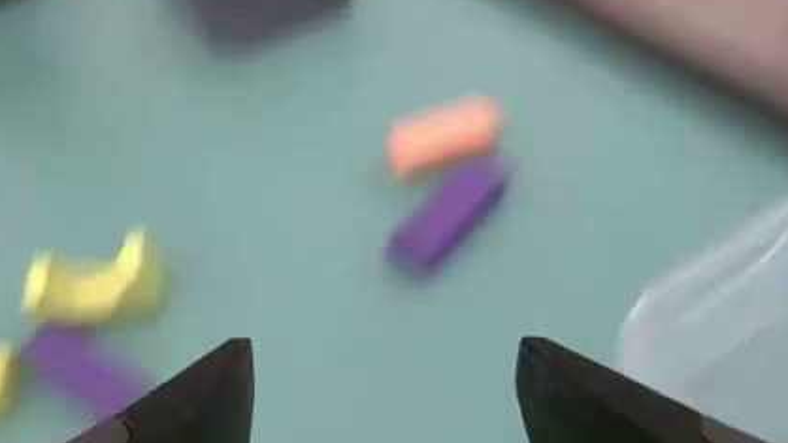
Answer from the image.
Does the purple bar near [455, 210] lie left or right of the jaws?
I'd say right.
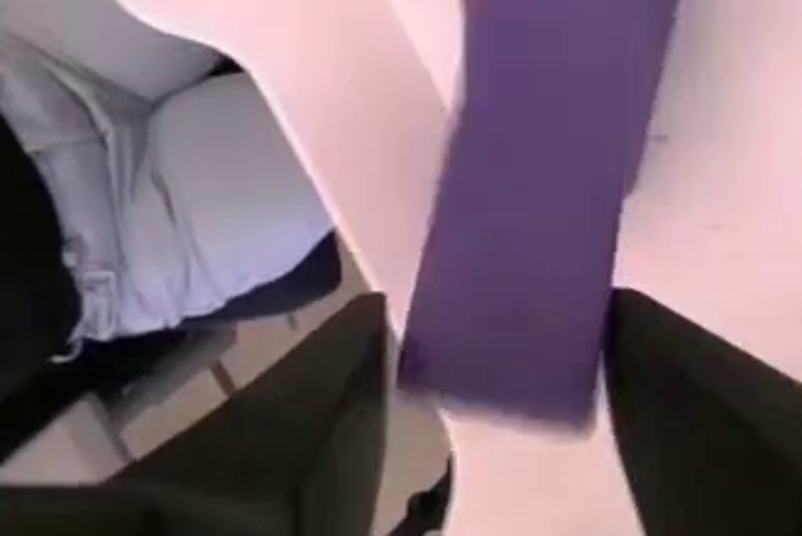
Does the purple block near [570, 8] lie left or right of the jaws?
I'd say right.
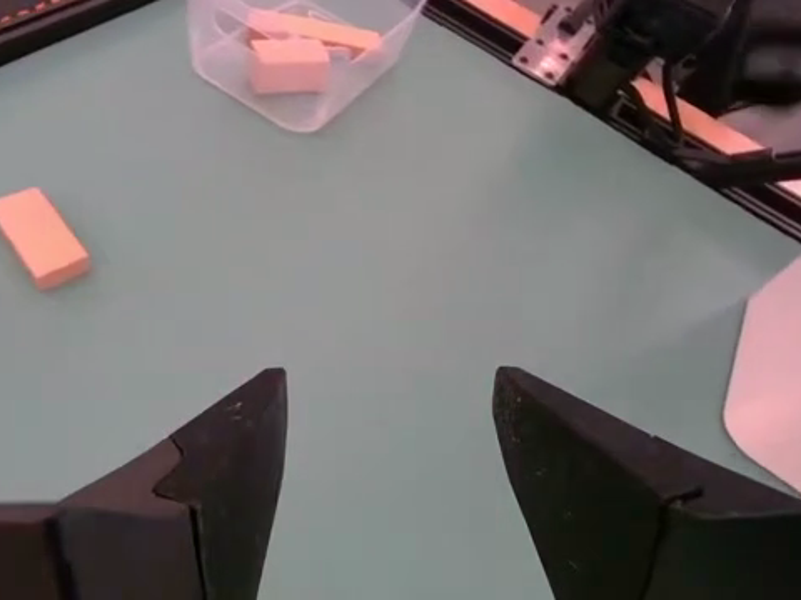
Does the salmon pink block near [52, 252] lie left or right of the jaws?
I'd say left.
